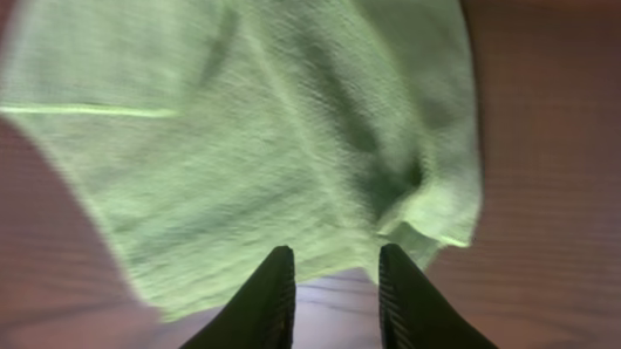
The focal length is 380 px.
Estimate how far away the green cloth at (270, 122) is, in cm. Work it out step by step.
True span: about 24.6 cm
Edges: (12, 122), (475, 122)
Span in pixels = 475 - 12 = 463 px
Depth = focal length * true span / span in pixels = 380 * 24.6 / 463 = 20.2 cm
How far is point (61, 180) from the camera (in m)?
0.214
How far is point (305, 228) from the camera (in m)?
0.211
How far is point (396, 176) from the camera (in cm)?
19.8
